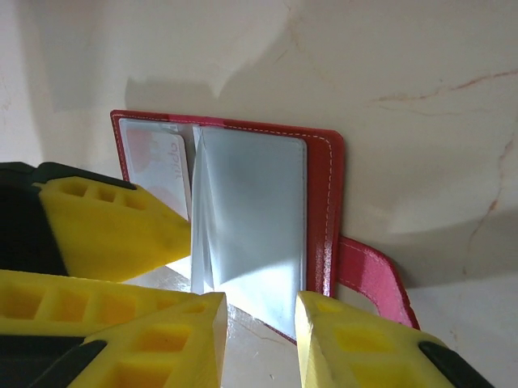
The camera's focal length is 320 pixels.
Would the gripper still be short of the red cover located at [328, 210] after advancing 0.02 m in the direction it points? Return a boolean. true
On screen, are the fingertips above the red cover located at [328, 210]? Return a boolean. false
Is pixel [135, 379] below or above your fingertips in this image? below
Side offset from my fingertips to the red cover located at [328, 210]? right: 24 mm
